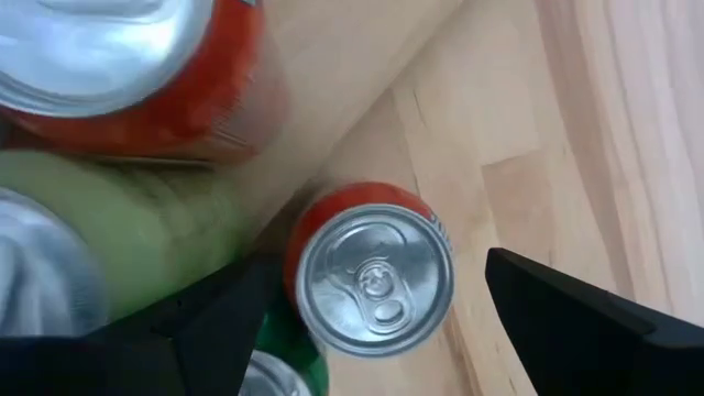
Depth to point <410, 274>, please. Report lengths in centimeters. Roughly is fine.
Approx. 12 cm
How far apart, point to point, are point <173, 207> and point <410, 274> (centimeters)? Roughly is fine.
Approx. 8 cm
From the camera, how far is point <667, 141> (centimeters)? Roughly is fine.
Approx. 26 cm
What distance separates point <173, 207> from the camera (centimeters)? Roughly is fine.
Approx. 10 cm
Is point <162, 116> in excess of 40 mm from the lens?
Yes
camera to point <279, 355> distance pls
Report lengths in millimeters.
Approx. 117 mm
